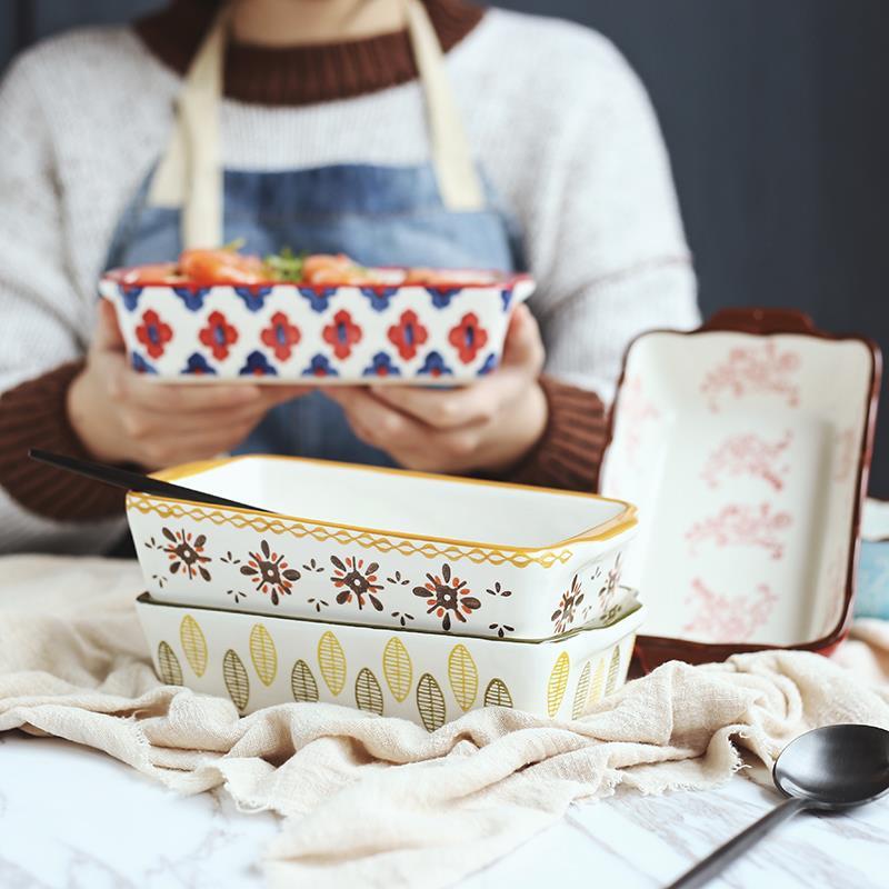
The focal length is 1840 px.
How far is the brown sweater cuff at [567, 441] to the red and blue patterned dish at [319, 329] in m? A rough figure will do. about 0.27 meters
Distance of the food in dish at [283, 270] from the lens in m? A rough figure will do. about 0.99 meters
How long is the food in dish at [283, 270] in m? A rough figure will do. about 0.19 meters
How far is the brown sweater cuff at [567, 441] from where the picture was taken in m? A rough figure will do. about 1.16 meters
What depth does the camera see the red and blue patterned dish at [319, 329] at in m? A rough figure will do. about 0.94 meters
